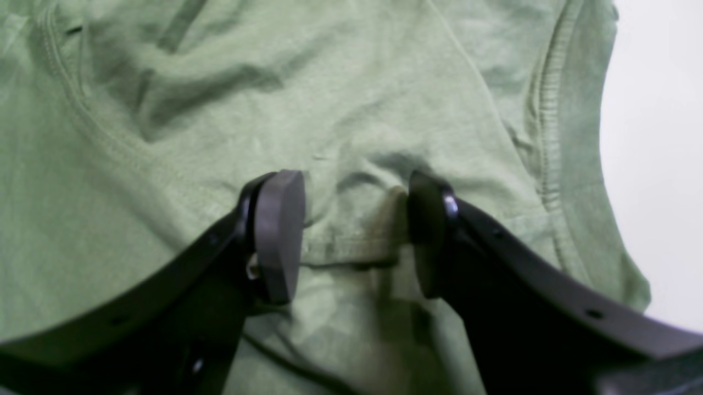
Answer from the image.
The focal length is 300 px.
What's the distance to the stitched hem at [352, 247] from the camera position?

11.0cm

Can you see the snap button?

no

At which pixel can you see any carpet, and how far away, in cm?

not found

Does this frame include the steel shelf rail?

no

